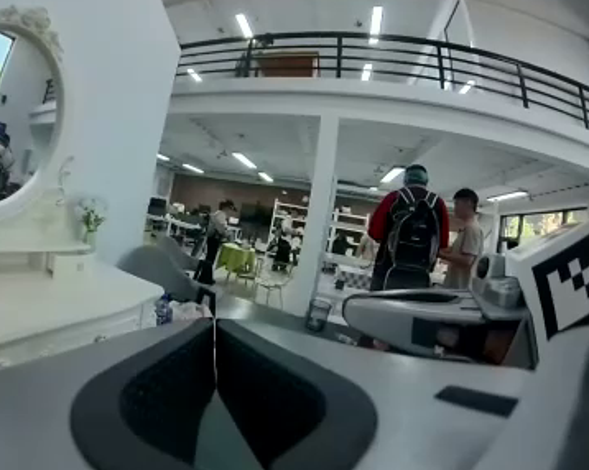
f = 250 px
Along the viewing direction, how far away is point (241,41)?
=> That's 3.111 m.
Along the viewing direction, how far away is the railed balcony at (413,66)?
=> That's 3.081 m.
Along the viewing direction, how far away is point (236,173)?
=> That's 5.209 m.
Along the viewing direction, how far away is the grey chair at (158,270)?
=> That's 1.229 m.
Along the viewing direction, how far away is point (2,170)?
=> That's 0.396 m.
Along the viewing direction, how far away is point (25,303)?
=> That's 0.383 m.
